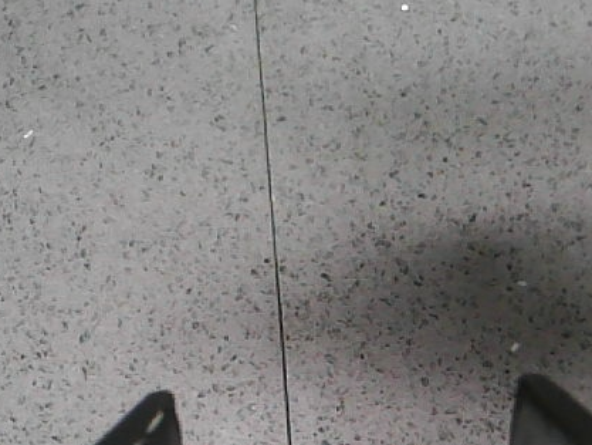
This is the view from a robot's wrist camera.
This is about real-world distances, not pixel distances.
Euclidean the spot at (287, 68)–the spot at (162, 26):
0.06 m
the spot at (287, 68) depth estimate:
0.29 m
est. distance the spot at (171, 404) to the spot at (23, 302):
0.19 m
